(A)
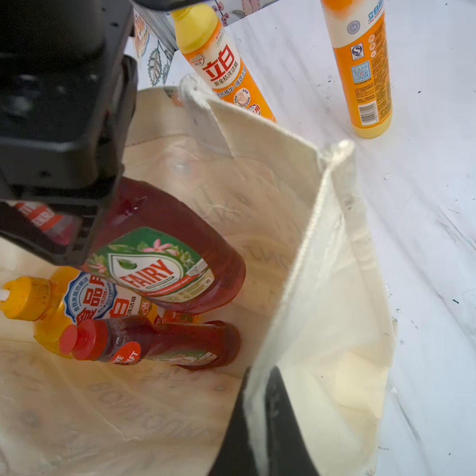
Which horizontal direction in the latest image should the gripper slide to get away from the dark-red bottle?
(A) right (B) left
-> A
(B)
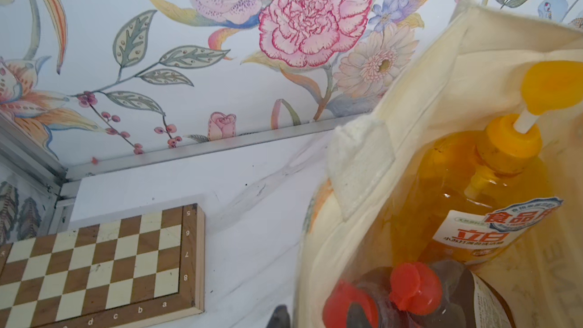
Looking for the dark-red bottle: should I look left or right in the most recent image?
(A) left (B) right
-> B
